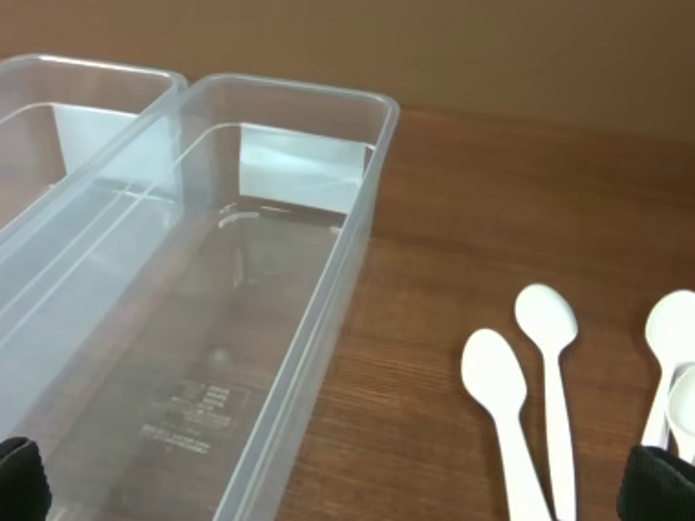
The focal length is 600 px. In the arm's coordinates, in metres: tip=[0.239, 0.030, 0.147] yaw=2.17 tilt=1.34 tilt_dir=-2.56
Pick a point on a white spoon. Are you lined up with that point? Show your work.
White spoon: at (491, 368)
Going straight down, the gripper lands: below the image
Offset right in the image ≈ 0.094 m
Offset up in the image ≈ 0.165 m
Image right, in the arm's axes = (cos(yaw), sin(yaw)) = (cos(2.17), sin(2.17)) = (-0.564, 0.826)
Image up, in the arm's axes = (-sin(yaw), cos(yaw)) = (-0.826, -0.564)
Move = offset right × image right + offset up × image up = 0.094 × (-0.564, 0.826) + 0.165 × (-0.826, -0.564) = (-0.189, -0.015) m
Goal = tip + move = (0.239, 0.030) + (-0.189, -0.015) = (0.050, 0.015) m
Distance to move = √((-0.189)² + (-0.015)²) = 0.190 m
Lined up (within 0.02 m)? 0.190 ≥ 0.02, so no
